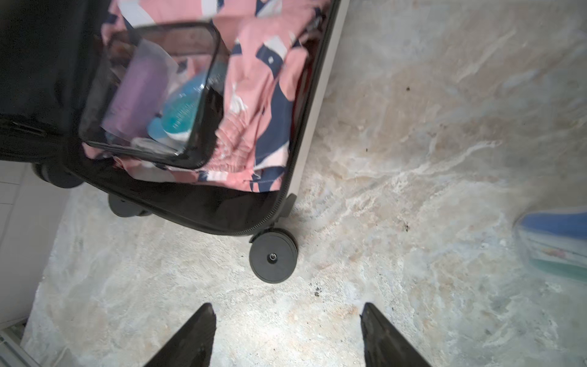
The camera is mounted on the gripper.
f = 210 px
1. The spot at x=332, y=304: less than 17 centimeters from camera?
No.
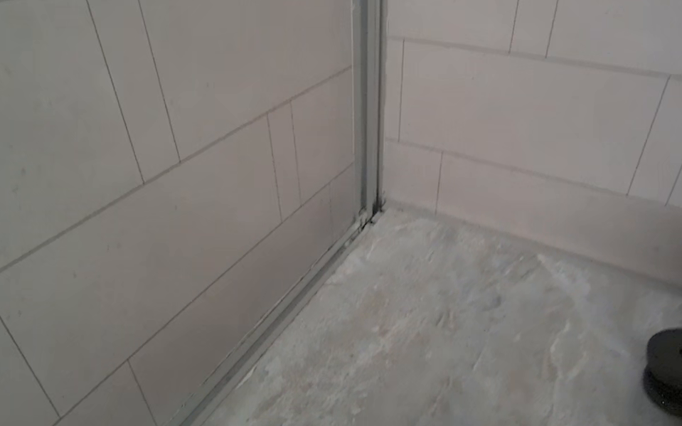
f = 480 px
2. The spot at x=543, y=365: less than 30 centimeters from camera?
No.
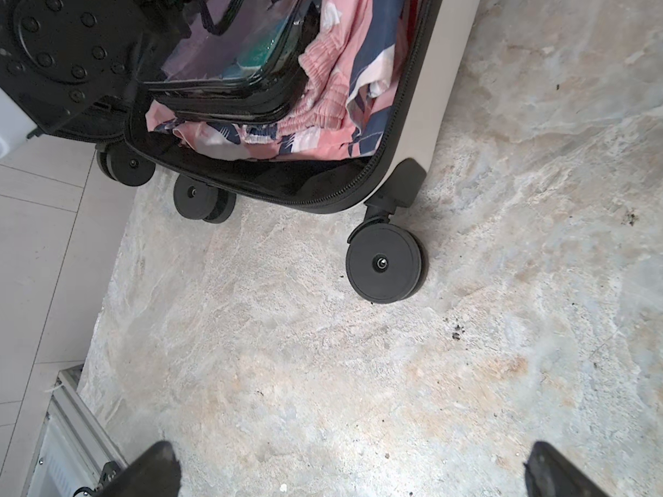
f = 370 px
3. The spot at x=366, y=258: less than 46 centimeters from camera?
Yes.
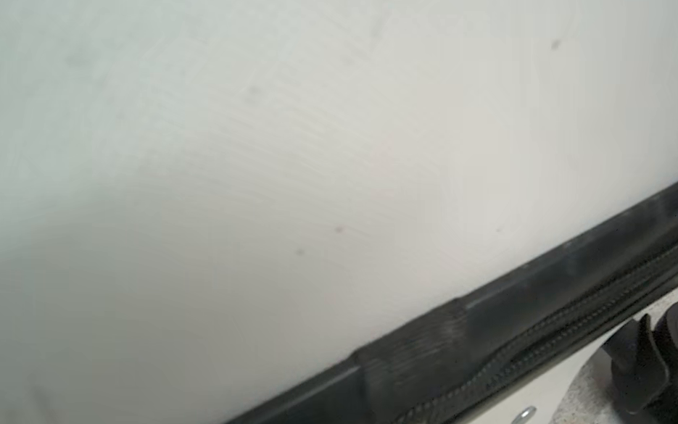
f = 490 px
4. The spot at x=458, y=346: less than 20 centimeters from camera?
Yes.
